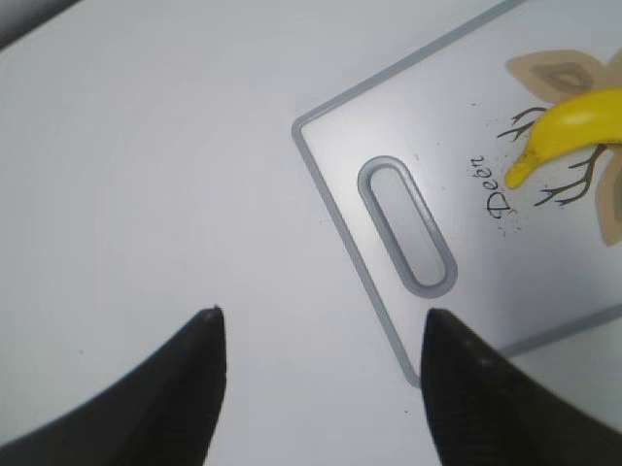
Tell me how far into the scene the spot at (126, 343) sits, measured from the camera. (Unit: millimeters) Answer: 413mm
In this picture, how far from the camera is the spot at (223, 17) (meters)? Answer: 0.386m
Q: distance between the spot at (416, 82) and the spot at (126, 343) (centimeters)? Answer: 31.9cm
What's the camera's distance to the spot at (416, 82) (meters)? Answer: 0.342m
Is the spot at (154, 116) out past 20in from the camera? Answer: no
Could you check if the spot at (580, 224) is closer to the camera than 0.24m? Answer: no
